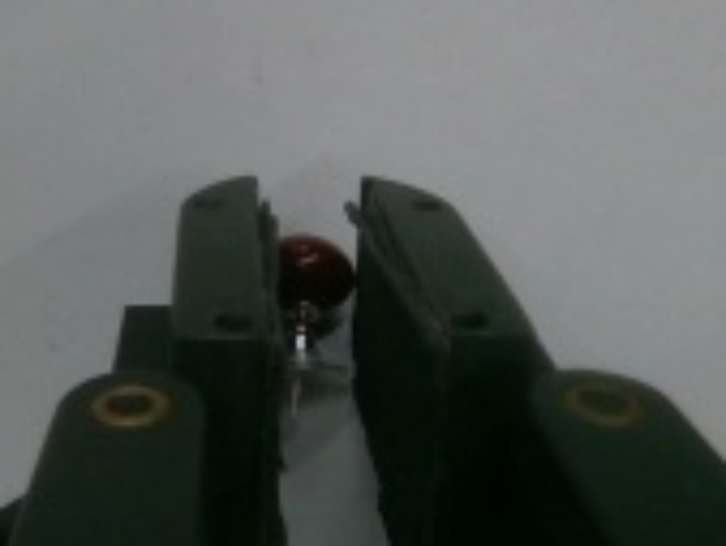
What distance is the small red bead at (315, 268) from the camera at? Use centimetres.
9.7

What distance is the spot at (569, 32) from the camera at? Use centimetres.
13.6

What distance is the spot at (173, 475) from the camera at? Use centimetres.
6.2

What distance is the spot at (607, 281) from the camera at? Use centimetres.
12.4

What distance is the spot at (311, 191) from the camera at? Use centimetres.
12.1

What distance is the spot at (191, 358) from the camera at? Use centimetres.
7.2

